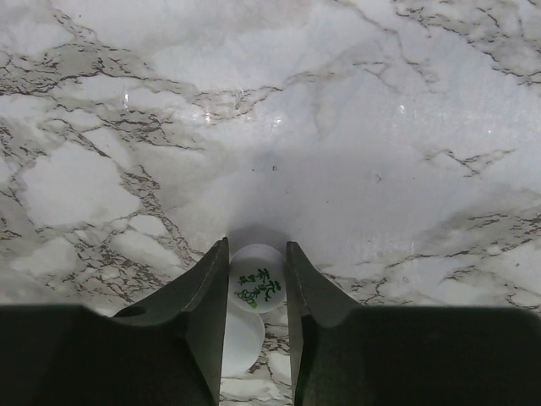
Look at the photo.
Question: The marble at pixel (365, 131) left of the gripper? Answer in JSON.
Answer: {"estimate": false}

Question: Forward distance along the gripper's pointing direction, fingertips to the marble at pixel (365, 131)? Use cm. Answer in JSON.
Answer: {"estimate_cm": 2.9}

